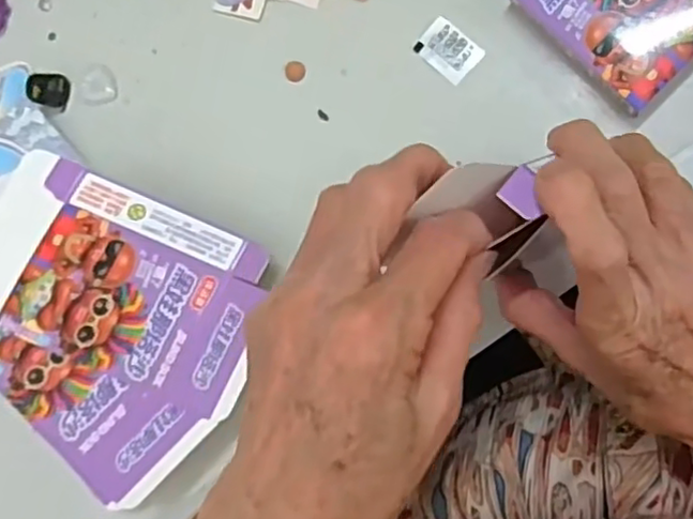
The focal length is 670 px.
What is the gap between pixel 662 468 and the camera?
326 mm

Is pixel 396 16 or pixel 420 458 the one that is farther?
pixel 396 16

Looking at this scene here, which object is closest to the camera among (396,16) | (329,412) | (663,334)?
(329,412)

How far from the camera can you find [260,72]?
0.386 meters

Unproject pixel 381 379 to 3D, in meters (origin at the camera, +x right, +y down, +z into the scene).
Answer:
(0.012, 0.033, 0.196)

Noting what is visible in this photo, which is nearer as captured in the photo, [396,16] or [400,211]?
[400,211]

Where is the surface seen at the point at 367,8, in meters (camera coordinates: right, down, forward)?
(0.013, -0.138, 0.364)

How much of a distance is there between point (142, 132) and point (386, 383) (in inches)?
10.84

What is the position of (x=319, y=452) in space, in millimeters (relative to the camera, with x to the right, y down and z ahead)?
(-5, 53, 202)

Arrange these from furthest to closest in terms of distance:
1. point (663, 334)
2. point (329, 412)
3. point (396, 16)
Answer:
point (396, 16) → point (663, 334) → point (329, 412)

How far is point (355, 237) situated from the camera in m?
0.215

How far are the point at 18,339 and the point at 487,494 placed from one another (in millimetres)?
245

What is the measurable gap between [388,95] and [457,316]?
0.555ft

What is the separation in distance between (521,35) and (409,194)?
0.164 meters

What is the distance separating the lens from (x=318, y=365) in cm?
20.1

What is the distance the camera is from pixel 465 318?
0.761 feet

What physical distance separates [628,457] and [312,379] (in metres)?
0.215

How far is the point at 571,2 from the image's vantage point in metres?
0.302

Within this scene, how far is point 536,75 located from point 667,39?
0.234 ft

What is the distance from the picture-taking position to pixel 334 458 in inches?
7.89

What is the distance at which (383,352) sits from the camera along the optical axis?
0.638ft

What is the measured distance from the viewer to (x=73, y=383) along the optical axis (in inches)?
14.82
